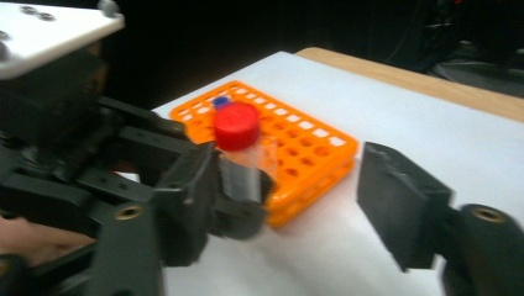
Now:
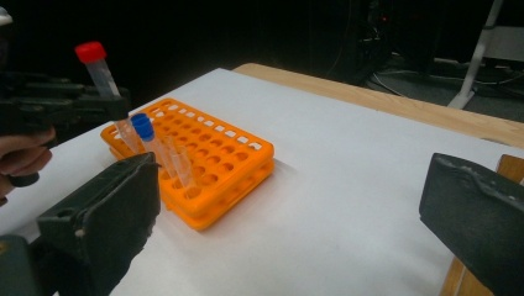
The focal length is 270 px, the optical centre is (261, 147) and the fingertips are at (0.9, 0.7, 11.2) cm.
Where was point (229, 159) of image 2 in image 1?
[308, 153]
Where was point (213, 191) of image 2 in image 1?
[294, 187]
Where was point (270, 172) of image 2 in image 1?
[349, 170]
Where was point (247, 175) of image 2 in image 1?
[330, 173]
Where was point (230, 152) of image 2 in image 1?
[308, 145]
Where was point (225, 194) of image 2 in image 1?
[306, 191]
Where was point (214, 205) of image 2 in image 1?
[294, 202]
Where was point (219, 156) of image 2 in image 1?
[296, 148]
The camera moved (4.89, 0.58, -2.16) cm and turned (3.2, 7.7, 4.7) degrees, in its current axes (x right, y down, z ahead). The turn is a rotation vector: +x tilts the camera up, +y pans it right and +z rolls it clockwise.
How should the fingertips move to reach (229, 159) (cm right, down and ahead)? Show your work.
In image 1: (308, 153)
Lens distortion: small
With the camera's turn undone = (308, 153) rotated by (-3.2, -7.7, -4.7) degrees = (272, 166)
Shift in x = 272 - 229 = 43 px
Pixels from centre = 272 - 261 = 11 px
Depth = (focal length * move right - pixels from centre * move ahead) / shift = (270 * 4.89 - 11 * (-2.16)) / 43 = (1320.3 - (-23.76)) / 43 = 1344.06 / 43 = 31.3 cm
Right of the camera = (x - centre x) * depth / focal length = (229 - 261) * 31.3 / 270 = -3.7 cm
Down from the camera = (y - centre y) * depth / focal length = (159 - 147) * 31.3 / 270 = 1.4 cm
From the fingertips = (right, down, depth) - fingertips = (-3.7, 1.4, 31.3) - (0.9, 0.7, 11.2) = (-4.6, 0.7, 20.1) cm
Would closing now pinch that exact spot? no
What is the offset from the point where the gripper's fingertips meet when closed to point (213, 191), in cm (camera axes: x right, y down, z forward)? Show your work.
In image 1: (294, 187)
Lens distortion: small
With the camera's turn undone = (294, 187) rotated by (-3.2, -7.7, -4.7) degrees = (262, 201)
Shift in x = 262 - 213 = 49 px
Pixels from centre = 262 - 261 = 1 px
Depth = (focal length * move right - pixels from centre * move ahead) / shift = (270 * 4.89 - 1 * (-2.16)) / 49 = (1320.3 - (-2.16)) / 49 = 1322.46 / 49 = 27.0 cm
Right of the camera = (x - centre x) * depth / focal length = (213 - 261) * 27.0 / 270 = -4.8 cm
Down from the camera = (y - centre y) * depth / focal length = (191 - 147) * 27.0 / 270 = 4.4 cm
From the fingertips = (right, down, depth) - fingertips = (-4.8, 4.4, 27.0) - (0.9, 0.7, 11.2) = (-5.7, 3.7, 15.8) cm
Would closing now pinch that exact spot? no
